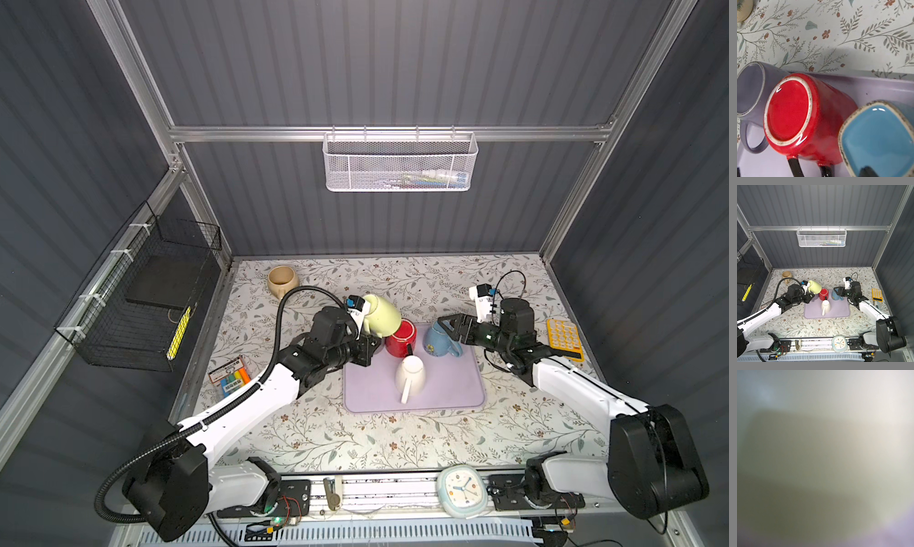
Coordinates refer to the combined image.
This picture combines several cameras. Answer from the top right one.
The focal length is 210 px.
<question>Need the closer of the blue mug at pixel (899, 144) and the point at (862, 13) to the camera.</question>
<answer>The blue mug at pixel (899, 144)</answer>
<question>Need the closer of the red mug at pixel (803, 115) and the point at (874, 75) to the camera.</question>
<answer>The red mug at pixel (803, 115)</answer>
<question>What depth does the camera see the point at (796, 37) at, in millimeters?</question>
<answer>390 mm</answer>
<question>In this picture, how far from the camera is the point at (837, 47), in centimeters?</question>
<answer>32.7 cm</answer>
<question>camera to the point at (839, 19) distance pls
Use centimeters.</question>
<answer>34.1 cm</answer>
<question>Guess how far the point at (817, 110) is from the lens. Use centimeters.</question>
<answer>20.4 cm</answer>
